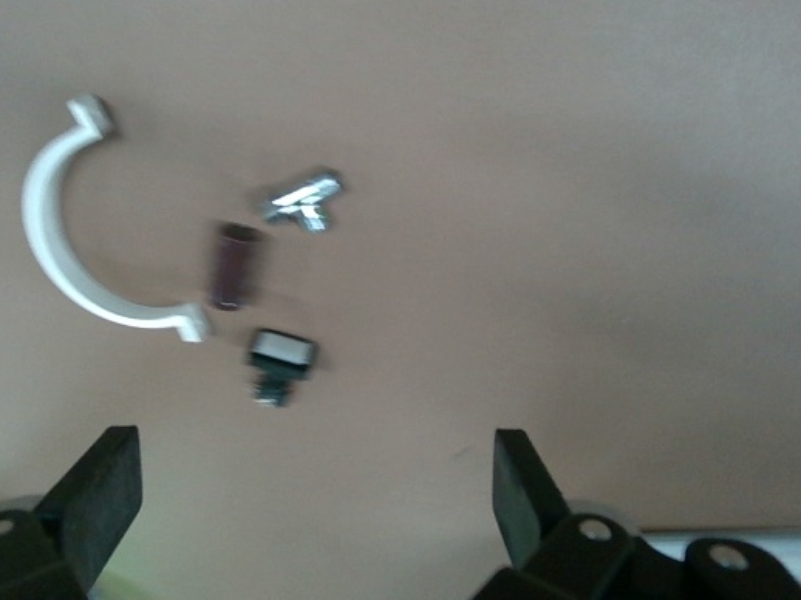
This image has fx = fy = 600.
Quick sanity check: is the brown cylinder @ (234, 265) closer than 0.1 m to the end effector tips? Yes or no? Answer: no
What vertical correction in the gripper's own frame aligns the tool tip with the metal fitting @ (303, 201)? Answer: up by 0.063 m
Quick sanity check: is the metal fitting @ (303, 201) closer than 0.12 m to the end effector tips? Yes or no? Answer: no
